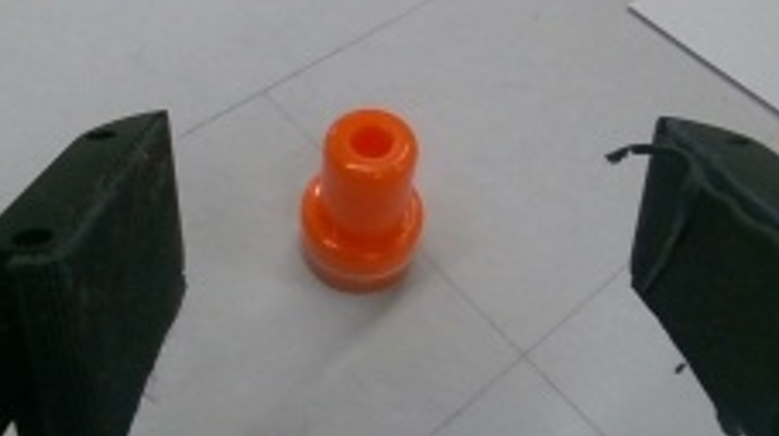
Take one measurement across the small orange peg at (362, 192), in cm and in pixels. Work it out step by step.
True size ≈ 3.6 cm
Edge pixels: (362, 111), (362, 290)
Size in the image = 290 − 111 = 179 px
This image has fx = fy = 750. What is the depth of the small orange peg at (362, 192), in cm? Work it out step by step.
Depth = focal length × true size ÷ size in the image = 750 × 3.6 ÷ 179 = 15.1 cm
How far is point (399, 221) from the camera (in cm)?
14.7
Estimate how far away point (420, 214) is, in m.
0.154
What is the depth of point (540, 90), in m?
0.191
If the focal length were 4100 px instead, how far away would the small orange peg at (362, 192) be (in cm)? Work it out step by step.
Depth = focal length × true size ÷ size in the image = 4100 × 3.6 ÷ 179 = 82.5 cm
